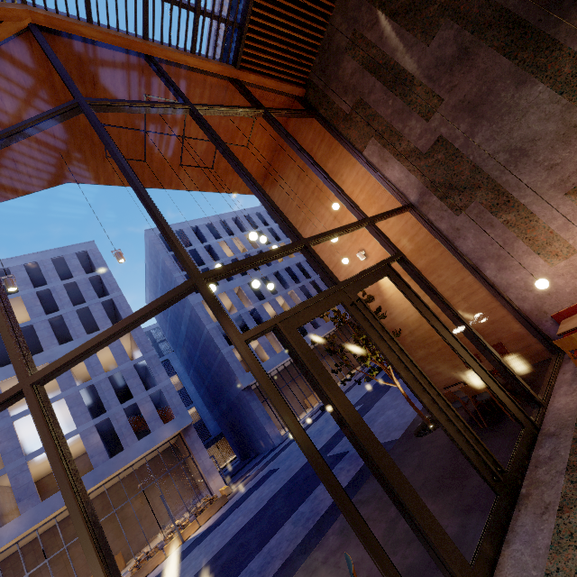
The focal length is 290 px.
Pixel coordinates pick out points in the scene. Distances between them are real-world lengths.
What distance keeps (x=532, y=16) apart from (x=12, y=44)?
9709mm

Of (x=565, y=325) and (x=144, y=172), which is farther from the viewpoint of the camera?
(x=144, y=172)

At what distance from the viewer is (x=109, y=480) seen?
21.7m

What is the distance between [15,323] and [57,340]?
1042 inches

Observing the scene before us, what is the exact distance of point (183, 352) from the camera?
38938 mm

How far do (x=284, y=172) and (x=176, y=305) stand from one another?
27.9 metres

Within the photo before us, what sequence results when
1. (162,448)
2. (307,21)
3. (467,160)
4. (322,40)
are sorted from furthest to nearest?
(162,448), (322,40), (307,21), (467,160)

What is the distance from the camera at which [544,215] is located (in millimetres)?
5625

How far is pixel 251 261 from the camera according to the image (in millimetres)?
4273

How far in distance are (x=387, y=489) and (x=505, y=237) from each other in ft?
18.7

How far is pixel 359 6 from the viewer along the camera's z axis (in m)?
6.76

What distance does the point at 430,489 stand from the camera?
5078 millimetres

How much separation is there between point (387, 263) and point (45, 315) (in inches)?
1162

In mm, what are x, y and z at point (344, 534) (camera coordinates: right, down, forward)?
(1105, 4817, 5656)

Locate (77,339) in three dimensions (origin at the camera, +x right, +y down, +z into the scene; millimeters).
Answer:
(-17786, 4304, 24375)

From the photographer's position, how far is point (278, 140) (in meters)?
9.94

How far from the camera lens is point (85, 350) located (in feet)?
11.3

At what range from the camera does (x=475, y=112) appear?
5859mm

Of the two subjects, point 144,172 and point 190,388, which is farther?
point 190,388

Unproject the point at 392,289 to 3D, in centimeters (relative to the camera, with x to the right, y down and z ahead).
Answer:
(313, 4, 868)

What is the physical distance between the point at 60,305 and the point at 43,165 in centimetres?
2262

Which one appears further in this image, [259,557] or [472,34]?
[259,557]

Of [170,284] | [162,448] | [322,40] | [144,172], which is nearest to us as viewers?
[322,40]
